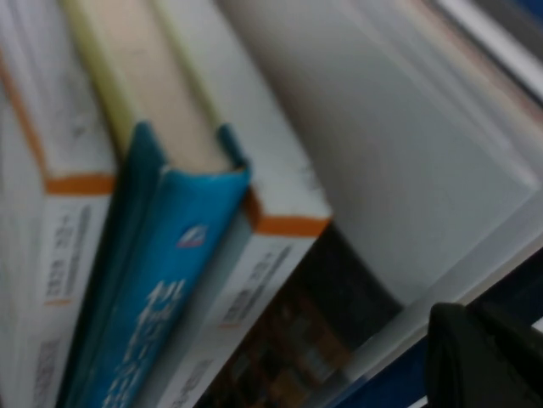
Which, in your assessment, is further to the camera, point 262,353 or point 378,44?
point 262,353

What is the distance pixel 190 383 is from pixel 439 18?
13.2 cm

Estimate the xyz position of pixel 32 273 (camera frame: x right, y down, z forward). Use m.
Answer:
(-0.057, 0.015, 0.123)

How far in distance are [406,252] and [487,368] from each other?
0.150 feet

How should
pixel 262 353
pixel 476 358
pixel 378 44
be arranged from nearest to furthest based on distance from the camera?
pixel 476 358 → pixel 378 44 → pixel 262 353

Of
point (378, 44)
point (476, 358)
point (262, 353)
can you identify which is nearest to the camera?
point (476, 358)

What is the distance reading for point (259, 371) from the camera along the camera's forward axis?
18.8 cm

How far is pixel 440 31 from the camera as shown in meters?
0.136

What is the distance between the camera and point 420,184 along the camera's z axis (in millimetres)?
121

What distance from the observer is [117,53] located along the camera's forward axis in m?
0.117

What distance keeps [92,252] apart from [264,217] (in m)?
0.042

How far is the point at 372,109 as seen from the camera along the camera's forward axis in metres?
0.128

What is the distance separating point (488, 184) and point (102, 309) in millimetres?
98

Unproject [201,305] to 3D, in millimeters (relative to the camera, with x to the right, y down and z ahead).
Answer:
(-18, 24, 131)

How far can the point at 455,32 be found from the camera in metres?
0.141

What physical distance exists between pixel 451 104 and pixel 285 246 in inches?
1.90

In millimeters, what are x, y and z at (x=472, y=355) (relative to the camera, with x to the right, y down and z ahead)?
(34, 25, 89)

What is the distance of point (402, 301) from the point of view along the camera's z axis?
133 mm

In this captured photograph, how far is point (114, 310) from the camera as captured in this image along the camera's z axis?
129 mm

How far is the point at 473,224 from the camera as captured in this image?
114mm

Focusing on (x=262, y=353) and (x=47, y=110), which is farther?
(x=262, y=353)

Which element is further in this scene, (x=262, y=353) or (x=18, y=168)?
(x=262, y=353)

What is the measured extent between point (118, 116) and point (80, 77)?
0.051 feet
